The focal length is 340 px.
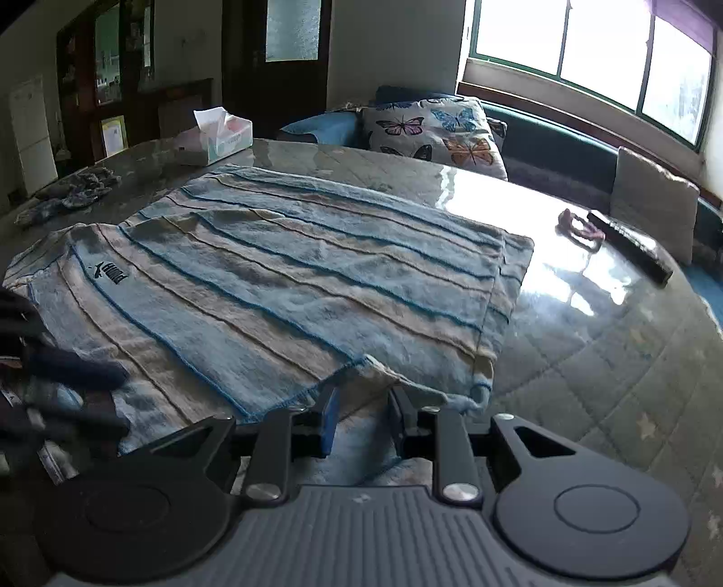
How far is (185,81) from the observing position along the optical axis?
1893mm

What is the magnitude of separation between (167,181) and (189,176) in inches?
1.37

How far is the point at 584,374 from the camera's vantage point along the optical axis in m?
0.208

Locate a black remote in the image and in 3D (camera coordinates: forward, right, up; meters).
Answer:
(633,249), at (0.367, 0.391, 0.097)

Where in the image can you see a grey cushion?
(651, 208)

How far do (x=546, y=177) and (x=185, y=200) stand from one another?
1.775 meters

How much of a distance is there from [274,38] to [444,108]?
1.618m

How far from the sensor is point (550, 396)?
0.634 feet

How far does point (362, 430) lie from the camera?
162 mm

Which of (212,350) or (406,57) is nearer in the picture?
(212,350)

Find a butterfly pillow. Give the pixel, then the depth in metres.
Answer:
(438, 131), 1.339 metres

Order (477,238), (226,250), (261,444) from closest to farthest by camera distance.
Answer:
(261,444), (226,250), (477,238)

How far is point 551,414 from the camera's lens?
7.18 inches

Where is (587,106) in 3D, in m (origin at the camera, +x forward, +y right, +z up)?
(1.649, 1.584, 1.483)

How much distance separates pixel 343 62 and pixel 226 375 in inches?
83.26

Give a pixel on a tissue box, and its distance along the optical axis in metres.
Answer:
[222, 135], 0.462 metres

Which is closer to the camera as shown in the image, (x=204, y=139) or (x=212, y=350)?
(x=212, y=350)

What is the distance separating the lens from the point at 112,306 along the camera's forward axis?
8.57 inches

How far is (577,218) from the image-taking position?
39.7 cm

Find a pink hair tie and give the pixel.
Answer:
[580, 230]

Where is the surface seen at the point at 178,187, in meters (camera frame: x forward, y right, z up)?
(0.403, -0.265, 0.183)

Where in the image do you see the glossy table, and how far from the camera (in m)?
(587, 339), 0.236 m

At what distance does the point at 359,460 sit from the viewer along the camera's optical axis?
149 millimetres
